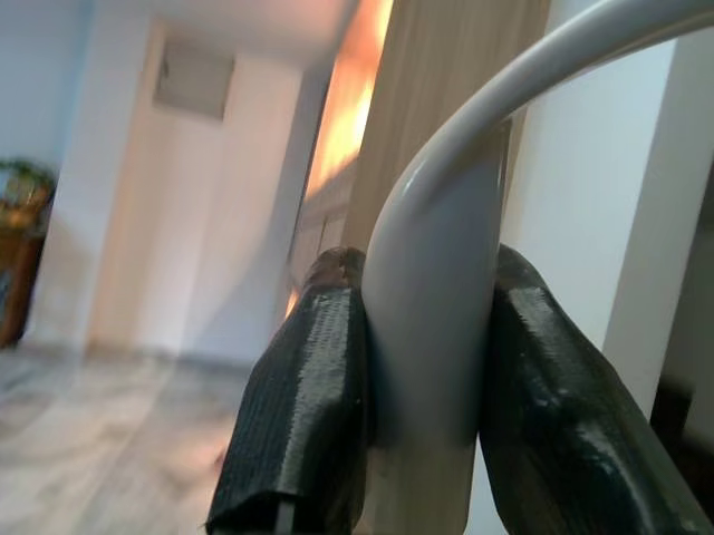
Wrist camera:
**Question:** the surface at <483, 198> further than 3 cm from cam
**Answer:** Yes.

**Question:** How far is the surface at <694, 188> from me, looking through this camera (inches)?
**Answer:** 34.5 in.

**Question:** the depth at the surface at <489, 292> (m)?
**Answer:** 0.069 m.

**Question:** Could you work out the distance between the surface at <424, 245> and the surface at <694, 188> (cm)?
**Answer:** 104.7 cm.

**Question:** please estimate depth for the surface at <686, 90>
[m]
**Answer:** 0.855 m.

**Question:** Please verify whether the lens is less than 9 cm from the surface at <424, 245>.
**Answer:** Yes.

